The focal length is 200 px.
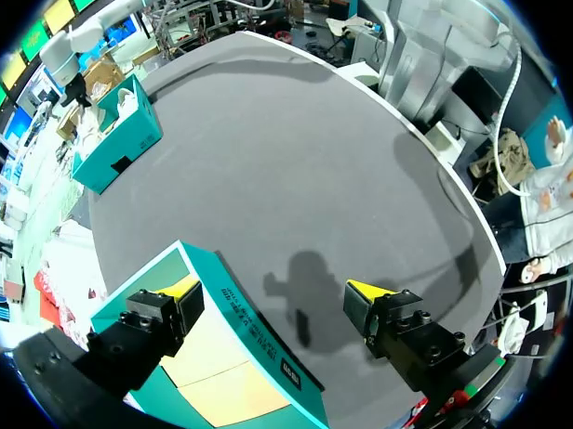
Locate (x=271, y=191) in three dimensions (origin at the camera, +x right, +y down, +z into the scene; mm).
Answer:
(-32, -48, 410)

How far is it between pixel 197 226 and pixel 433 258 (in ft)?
1.75

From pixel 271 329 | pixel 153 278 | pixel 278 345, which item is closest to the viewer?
pixel 153 278

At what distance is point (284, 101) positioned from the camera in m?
0.50

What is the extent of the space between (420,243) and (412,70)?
656mm

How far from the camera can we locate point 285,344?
1.034 feet

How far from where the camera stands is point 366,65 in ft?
3.02

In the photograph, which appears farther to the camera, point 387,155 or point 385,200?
point 387,155

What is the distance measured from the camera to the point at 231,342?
0.31 metres

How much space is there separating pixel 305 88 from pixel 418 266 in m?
0.58

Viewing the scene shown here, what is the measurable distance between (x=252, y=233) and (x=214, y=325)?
0.670 feet

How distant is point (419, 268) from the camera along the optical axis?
348mm

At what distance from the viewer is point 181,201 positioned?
41.0 cm

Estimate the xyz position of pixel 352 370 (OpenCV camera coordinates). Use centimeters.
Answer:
(13.6, 31.9, 28.9)

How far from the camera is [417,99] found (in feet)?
1.99

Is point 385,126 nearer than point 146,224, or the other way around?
point 146,224

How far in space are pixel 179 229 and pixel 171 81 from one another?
67.8cm

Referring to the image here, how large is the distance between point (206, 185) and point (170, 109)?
0.38 m

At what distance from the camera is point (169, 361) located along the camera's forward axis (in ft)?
0.95

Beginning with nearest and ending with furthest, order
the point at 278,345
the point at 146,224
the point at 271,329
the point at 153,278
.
the point at 153,278, the point at 278,345, the point at 271,329, the point at 146,224

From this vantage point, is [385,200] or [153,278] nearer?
[153,278]

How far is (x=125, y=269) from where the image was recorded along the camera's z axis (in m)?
0.36

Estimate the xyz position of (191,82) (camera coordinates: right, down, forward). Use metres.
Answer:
(-0.363, -0.509, 0.562)
